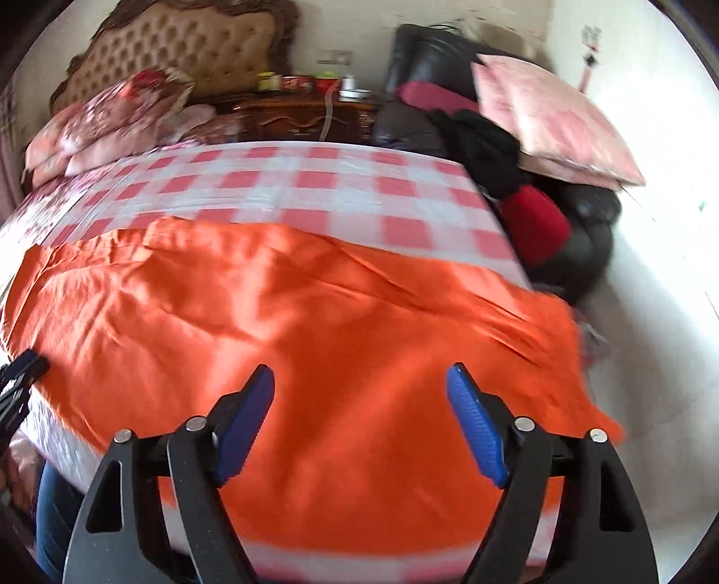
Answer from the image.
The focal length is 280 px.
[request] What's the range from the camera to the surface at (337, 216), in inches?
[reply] Roughly 11.7 inches
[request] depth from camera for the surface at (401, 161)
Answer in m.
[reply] Roughly 0.431 meters
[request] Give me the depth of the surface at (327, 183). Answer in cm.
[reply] Roughly 34.7 centimeters
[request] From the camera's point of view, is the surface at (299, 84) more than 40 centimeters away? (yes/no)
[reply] Yes
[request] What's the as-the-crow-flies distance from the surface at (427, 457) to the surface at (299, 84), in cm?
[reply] Roughly 133.7 centimeters
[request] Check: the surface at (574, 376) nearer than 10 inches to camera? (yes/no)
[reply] Yes
